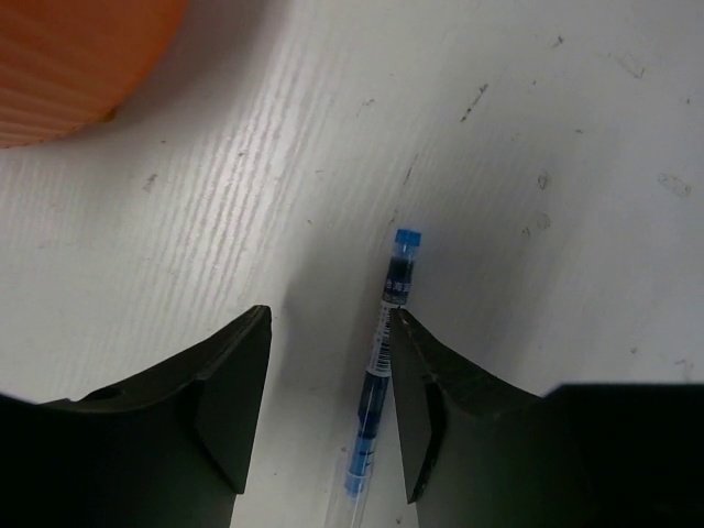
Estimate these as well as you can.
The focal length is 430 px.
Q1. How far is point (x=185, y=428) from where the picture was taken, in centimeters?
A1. 7.4

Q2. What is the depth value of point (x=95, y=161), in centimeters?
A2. 16.2

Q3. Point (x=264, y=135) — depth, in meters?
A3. 0.161

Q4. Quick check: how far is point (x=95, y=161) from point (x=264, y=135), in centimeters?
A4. 6.5

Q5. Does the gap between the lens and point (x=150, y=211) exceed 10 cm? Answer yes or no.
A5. Yes.

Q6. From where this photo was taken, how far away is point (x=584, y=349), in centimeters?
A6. 17.6

